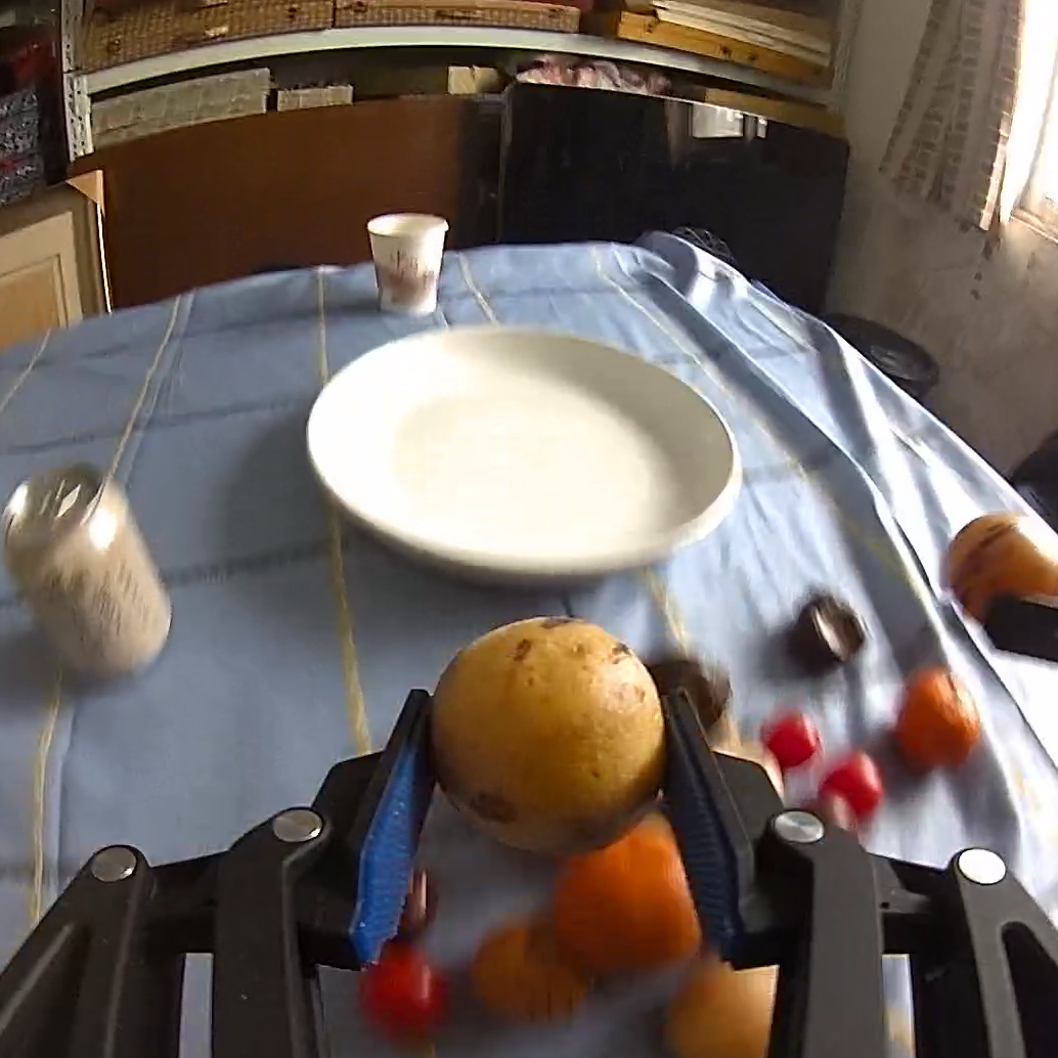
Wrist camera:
[request] Put a dot at the midpoint of the paper cup and the large orange seen at [1006, 549]: is the large orange seen at [1006, 549] to the dot's left or right?
[reply] right
[request] If y grows downward from the top of the photo, does the yellow round fruit seen at [545, 720] have a smaller y than the large orange seen at [1006, 549]?
[reply] no
[request] If you reflected this image in a mirror held along its side edge, would the reflection show the large orange seen at [1006, 549] to the right or left of the paper cup?
[reply] left
[request] A laser rangefinder at the camera fires one pulse that strikes both the paper cup and the large orange seen at [1006, 549]. Does the reflection off the paper cup come back earlier?
[reply] no
